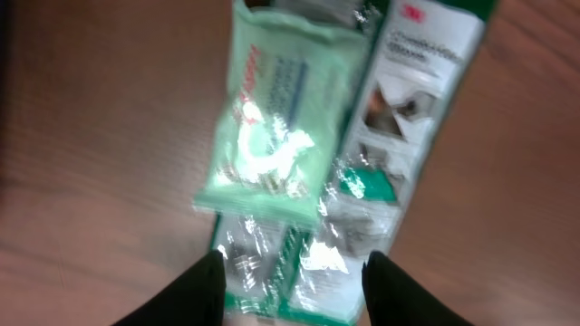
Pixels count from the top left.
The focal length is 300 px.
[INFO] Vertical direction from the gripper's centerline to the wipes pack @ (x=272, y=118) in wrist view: Up.
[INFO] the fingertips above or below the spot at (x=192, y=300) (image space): Above.
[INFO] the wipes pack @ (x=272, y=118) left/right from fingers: 1.1cm left.
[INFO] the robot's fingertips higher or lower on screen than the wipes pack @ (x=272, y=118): Lower.
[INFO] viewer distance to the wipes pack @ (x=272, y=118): 16.9cm.
